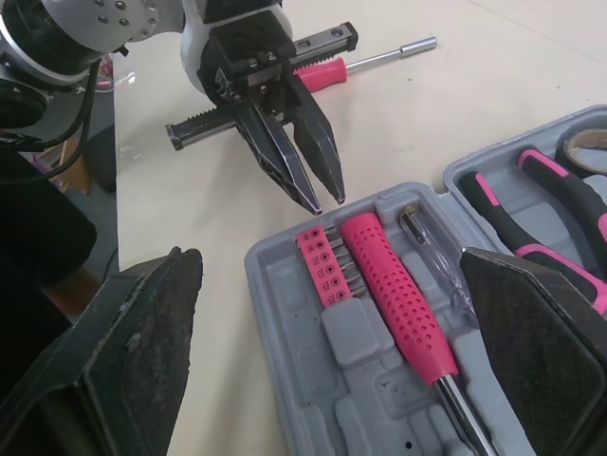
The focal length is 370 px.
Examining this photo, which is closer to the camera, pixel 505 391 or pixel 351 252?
pixel 505 391

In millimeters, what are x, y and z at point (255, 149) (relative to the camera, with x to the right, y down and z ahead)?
(-26, -41, 191)

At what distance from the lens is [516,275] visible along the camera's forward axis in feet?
0.242

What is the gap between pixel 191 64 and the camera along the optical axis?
0.206m

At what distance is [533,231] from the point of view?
19.4 cm

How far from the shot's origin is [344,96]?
33.3 centimetres

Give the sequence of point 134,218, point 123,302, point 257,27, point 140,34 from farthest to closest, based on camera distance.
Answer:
point 134,218 → point 140,34 → point 257,27 → point 123,302

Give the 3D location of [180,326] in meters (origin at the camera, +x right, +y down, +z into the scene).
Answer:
(-0.028, 0.022, 0.082)

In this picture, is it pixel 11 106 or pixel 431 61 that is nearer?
pixel 11 106

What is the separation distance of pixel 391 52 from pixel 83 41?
0.839ft

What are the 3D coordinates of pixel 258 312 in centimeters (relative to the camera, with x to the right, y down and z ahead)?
(-2.5, 4.4, 19.6)

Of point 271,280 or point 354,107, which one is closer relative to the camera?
point 271,280

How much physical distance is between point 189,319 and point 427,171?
206mm

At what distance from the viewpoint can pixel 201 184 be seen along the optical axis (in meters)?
0.309

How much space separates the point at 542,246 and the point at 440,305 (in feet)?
0.190

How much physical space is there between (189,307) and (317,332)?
0.381 ft

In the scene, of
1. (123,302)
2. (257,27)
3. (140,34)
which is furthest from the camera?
(140,34)

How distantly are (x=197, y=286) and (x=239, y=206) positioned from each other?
181mm

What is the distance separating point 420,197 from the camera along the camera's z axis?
0.705 ft

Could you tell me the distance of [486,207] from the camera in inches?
7.94

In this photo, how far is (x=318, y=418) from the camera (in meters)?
0.158

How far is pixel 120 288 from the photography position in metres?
0.068

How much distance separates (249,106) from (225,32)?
0.126 feet
